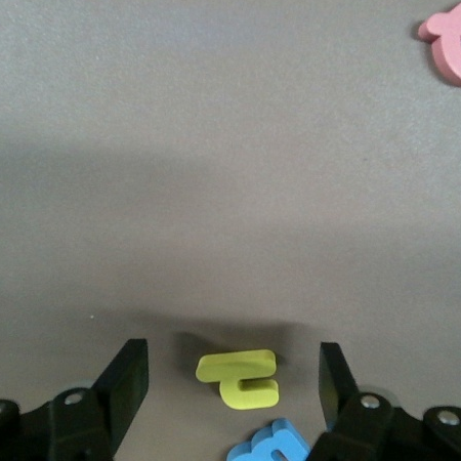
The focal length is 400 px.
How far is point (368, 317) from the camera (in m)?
0.171
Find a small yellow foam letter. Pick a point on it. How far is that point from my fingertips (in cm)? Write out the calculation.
Where the fingertips would meet: pixel (233, 369), depth ≈ 16.4 cm
Small yellow foam letter: pixel (240, 378), depth ≈ 16.5 cm
Ahead = object depth − fingertip depth = 16.5 − 16.4 = 0.1 cm
Right of the fingertips ≈ 0.3 cm
Down from the fingertips ≈ 0.4 cm
Total distance = √(ahead² + right² + down²) = √(0.1² + 0.3² + 0.4²) = 0.5 cm
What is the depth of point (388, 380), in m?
0.177
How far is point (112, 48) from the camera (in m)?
0.147
